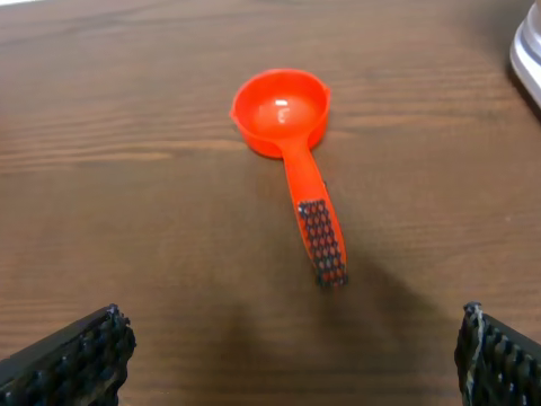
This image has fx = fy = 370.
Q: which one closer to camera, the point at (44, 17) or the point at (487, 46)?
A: the point at (487, 46)
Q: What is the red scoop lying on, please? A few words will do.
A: A brown wood-grained surface.
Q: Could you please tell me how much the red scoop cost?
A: Sorry, the photo can't show its price.
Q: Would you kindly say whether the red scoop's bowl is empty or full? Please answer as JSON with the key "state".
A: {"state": "empty"}
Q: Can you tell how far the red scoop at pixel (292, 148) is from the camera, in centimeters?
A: around 22.4cm
